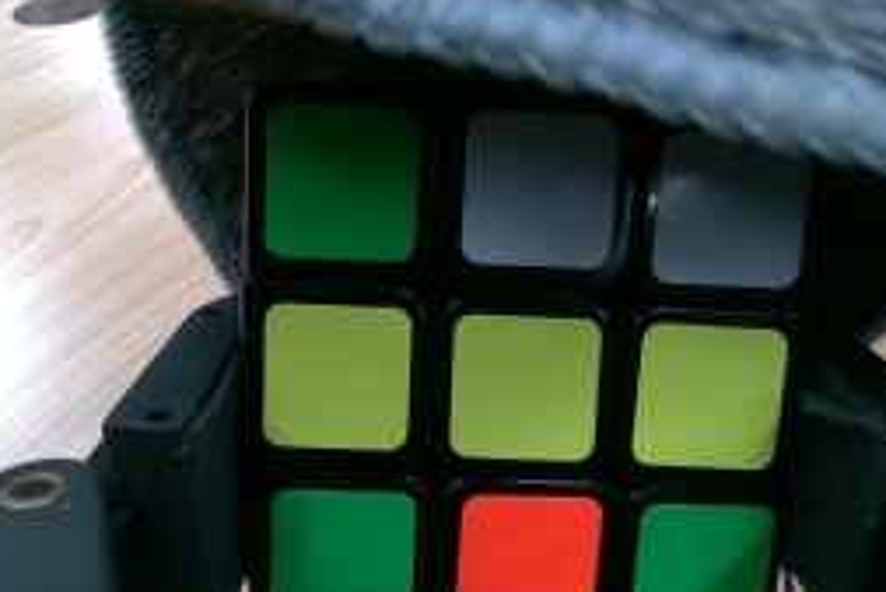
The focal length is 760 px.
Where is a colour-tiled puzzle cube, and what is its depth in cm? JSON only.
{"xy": [527, 292], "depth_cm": 8.4}
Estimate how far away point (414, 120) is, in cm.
8.1
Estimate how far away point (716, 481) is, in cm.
8.6
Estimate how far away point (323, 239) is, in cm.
8.3
